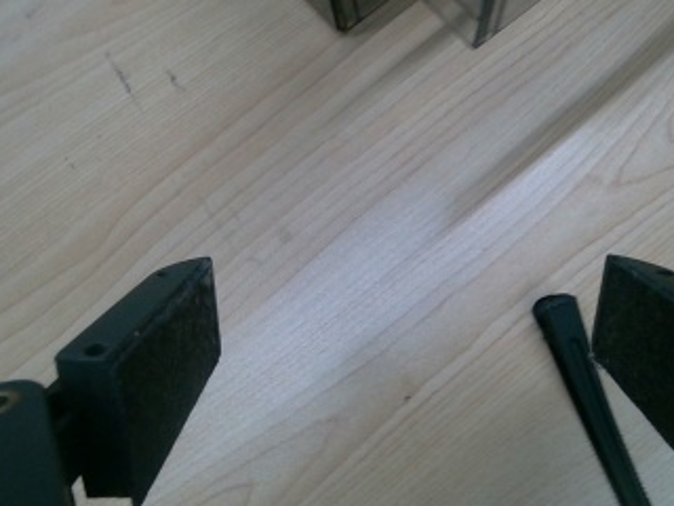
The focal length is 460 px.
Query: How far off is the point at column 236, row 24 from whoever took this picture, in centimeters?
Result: 22.4 cm.
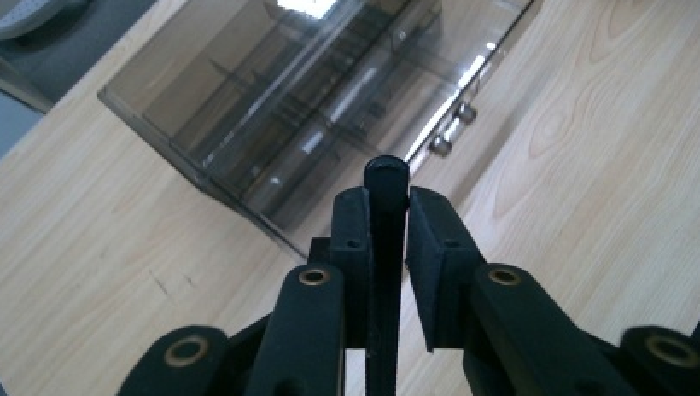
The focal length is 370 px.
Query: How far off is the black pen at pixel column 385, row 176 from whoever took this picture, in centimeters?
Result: 9.9 cm.
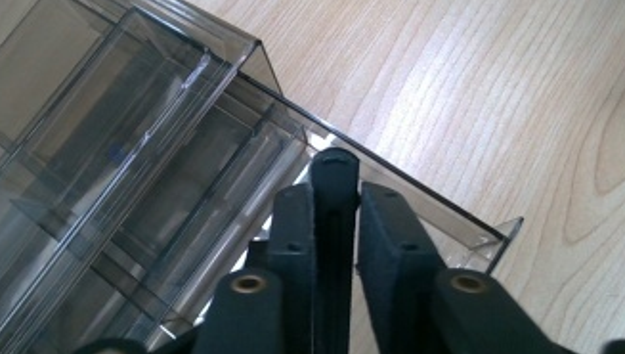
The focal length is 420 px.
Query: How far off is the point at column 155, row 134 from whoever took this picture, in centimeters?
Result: 11.3 cm.
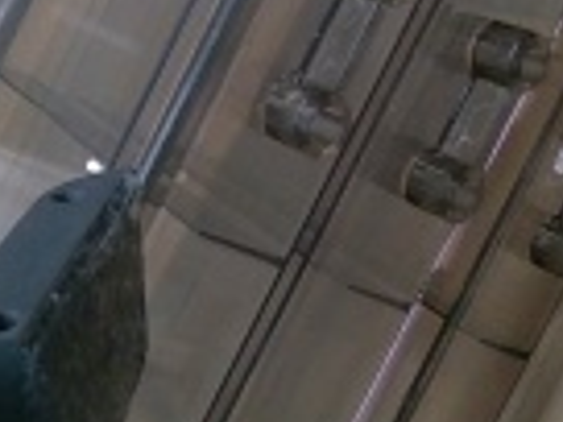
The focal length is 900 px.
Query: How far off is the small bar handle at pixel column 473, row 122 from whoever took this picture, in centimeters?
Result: 15.5 cm.
